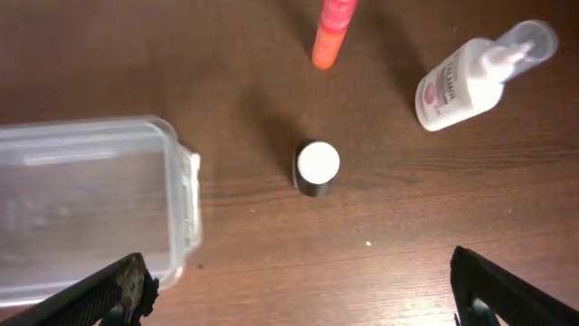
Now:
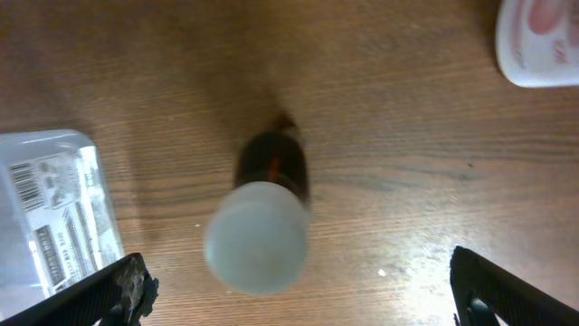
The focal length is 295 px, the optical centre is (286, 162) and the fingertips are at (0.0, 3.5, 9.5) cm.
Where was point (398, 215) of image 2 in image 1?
[375, 204]
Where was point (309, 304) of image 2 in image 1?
[323, 268]
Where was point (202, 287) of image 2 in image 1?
[249, 257]
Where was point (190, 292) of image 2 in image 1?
[241, 261]
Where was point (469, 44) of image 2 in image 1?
[402, 110]
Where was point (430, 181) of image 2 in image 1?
[391, 183]
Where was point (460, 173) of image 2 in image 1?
[408, 178]
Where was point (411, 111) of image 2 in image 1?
[377, 144]
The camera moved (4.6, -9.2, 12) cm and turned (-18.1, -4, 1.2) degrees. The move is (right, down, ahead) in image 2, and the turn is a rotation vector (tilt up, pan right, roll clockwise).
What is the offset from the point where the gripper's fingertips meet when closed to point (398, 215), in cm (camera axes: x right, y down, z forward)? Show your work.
Match in image 1: (375, 204)
Lens distortion: small
Without the rotation = (375, 204) rotated by (18.1, 4, -1.2) degrees = (399, 108)
Parallax in y = 108 - 215 = -107 px
Pixels from centre = 108 - 162 = -54 px
Depth = (focal length × move down - pixels from centre × move ahead) / parallax = (295 × (-9.2) - (-54) × 12) / (-107) = (-2714 - (-648)) / (-107) = -2066 / (-107) = 19.3 cm
Right of the camera ≈ 7.4 cm
Down from the camera ≈ 3.6 cm
From the fingertips = (right, down, depth) - fingertips = (7.4, 3.6, 19.3) - (0.0, 3.5, 9.5) = (7.4, 0.1, 9.8) cm
Between the fingers? no
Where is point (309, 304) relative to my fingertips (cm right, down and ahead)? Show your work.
Match in image 1: (323, 268)
Lens distortion: small
Without the rotation = (323, 268) rotated by (18.1, 4, -1.2) degrees = (343, 170)
Parallax in y = 170 - 304 = -134 px
Pixels from centre = 170 - 162 = 8 px
Depth = (focal length × move down - pixels from centre × move ahead) / parallax = (295 × (-9.2) - 8 × 12) / (-134) = (-2714 - 96) / (-134) = -2810 / (-134) = 21.0 cm
Right of the camera = (x - centre x) × depth / focal length = (309 - 286) × 21.0 / 295 = 1.6 cm
Down from the camera = (y - centre y) × depth / focal length = (304 - 162) × 21.0 / 295 = 10.1 cm
From the fingertips = (right, down, depth) - fingertips = (1.6, 10.1, 21.0) - (0.0, 3.5, 9.5) = (1.6, 6.6, 11.5) cm
Between the fingers? no
